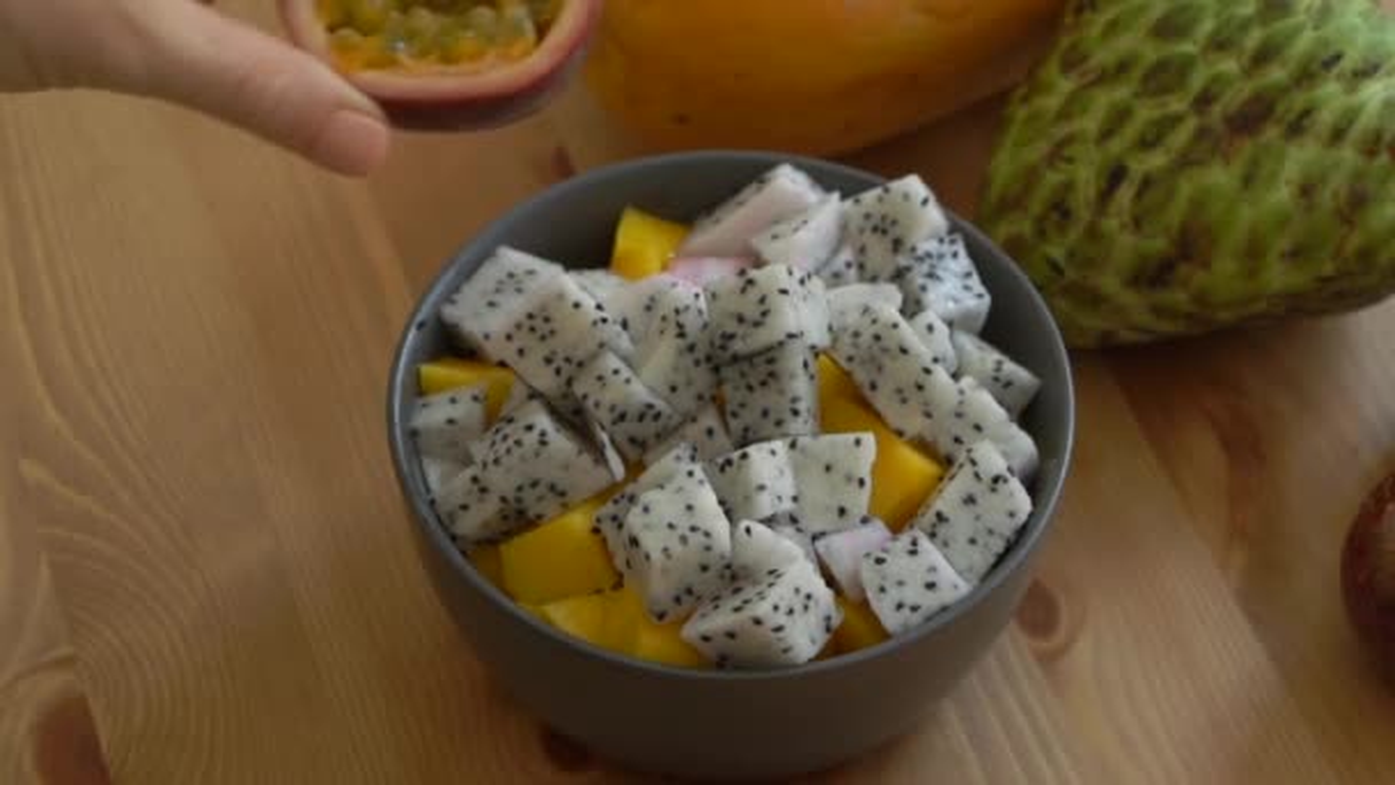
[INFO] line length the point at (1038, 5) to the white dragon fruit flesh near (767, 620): 22 centimeters
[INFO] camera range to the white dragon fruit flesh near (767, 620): 53 centimeters
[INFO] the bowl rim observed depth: 53 centimeters
